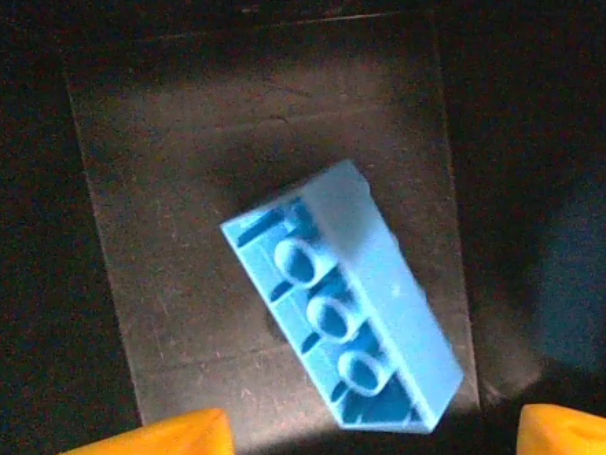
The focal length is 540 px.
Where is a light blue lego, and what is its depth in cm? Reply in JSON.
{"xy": [316, 250], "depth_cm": 12.0}
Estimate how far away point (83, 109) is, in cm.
13.5
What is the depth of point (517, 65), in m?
0.11
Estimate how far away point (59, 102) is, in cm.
12.9
